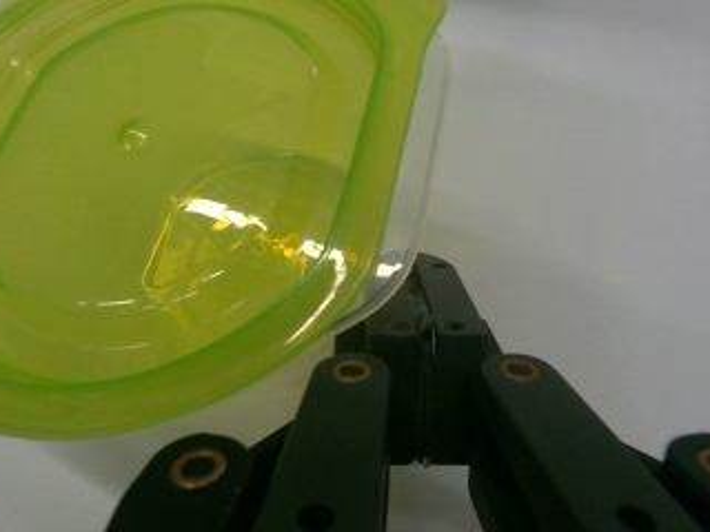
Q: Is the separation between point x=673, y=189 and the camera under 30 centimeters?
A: Yes
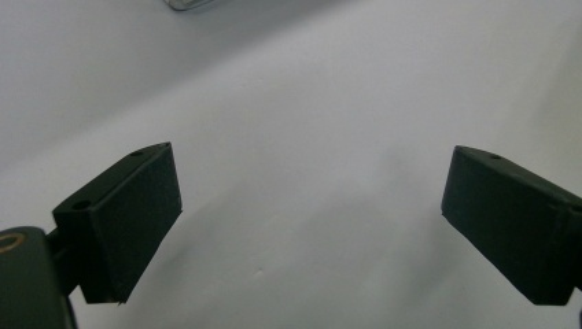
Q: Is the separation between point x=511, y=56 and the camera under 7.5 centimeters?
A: No
